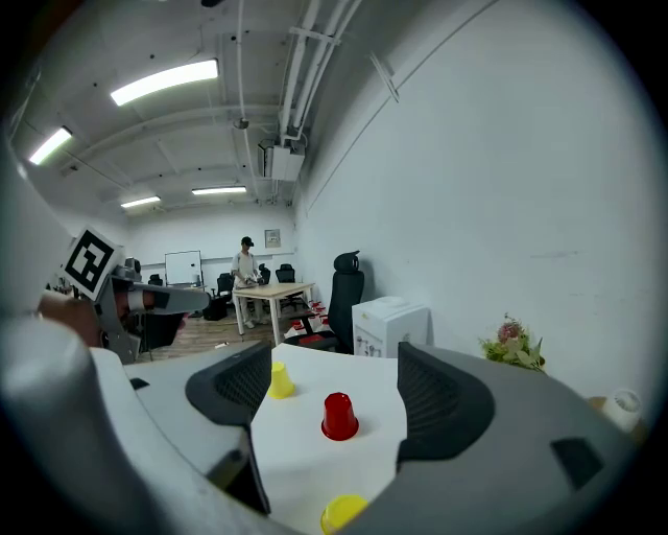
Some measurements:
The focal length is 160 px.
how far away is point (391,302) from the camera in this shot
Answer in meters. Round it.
0.77 m

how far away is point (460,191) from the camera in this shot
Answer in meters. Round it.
0.51 m

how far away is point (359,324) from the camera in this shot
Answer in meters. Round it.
0.80 m

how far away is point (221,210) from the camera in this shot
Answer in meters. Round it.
4.05 m

